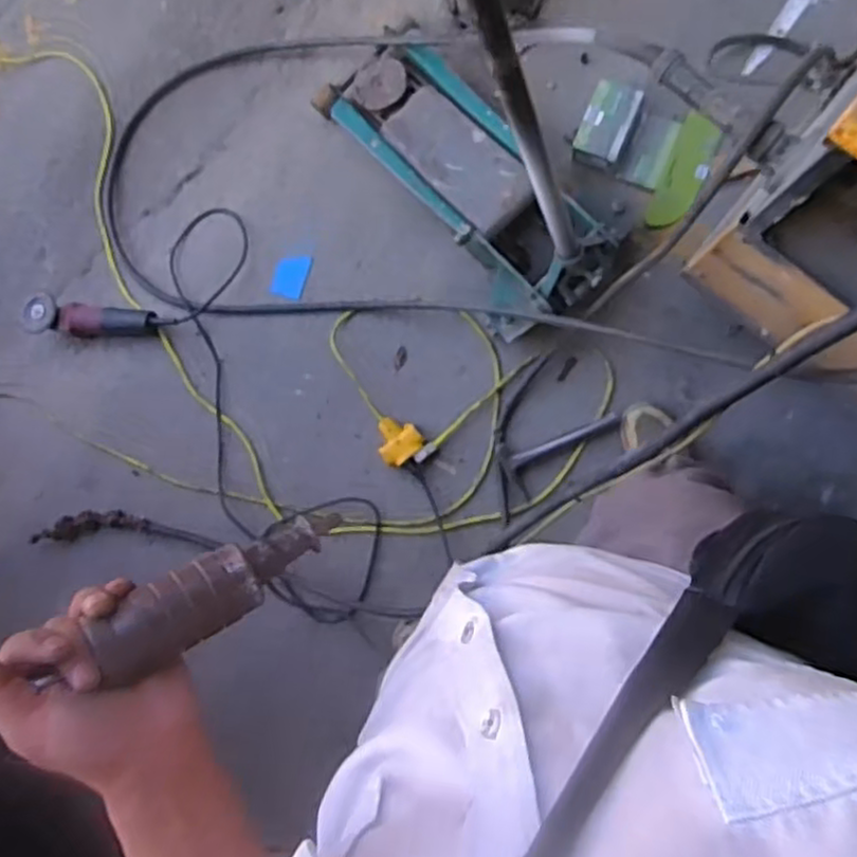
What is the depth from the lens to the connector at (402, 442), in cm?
141.7
